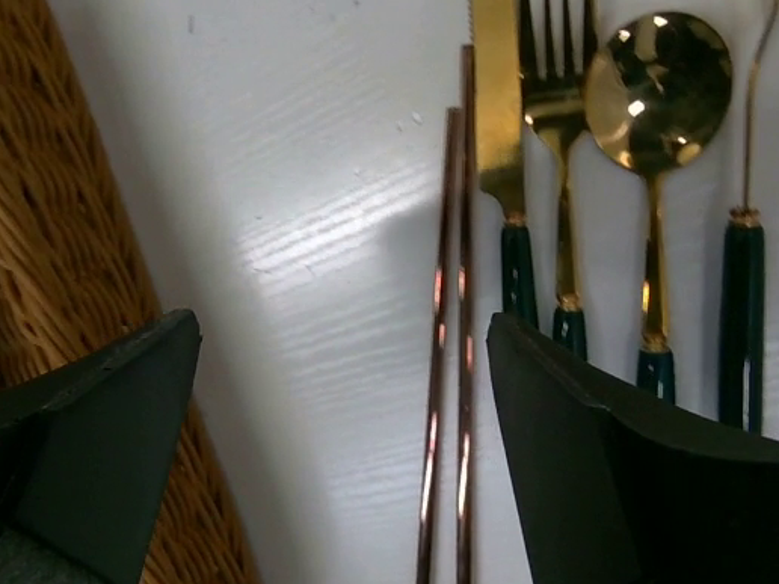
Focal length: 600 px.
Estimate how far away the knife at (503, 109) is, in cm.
19.6
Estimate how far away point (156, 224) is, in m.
0.246
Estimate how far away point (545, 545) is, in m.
0.103
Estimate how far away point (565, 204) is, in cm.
19.4
